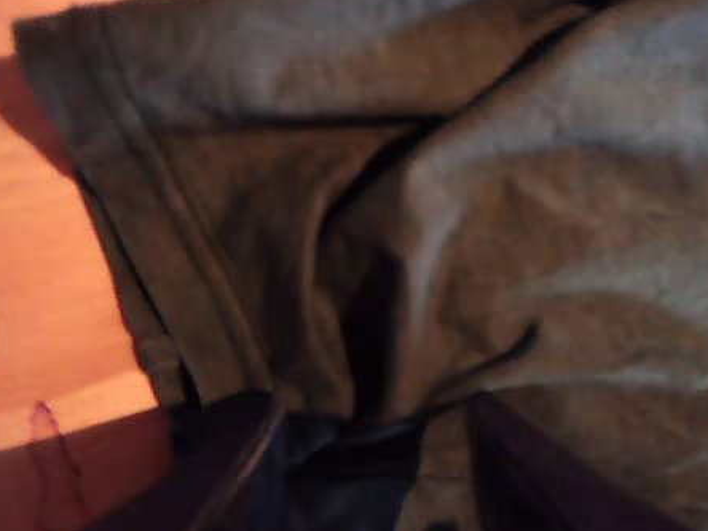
distance from camera to pixel column 629, row 216? Roughly is fine. Write numbers in words. -> one hundred fifty-four millimetres
What's the distance to pixel column 262, row 426 from the camera position? Roughly is fine. Write numbers in words. -> one hundred fourteen millimetres
Is the separation between pixel column 632, row 295 and the camera under 350 millimetres? Yes or no? -> yes
In this image, is pixel column 56, row 442 over 100 millimetres away from the camera? Yes or no? -> yes
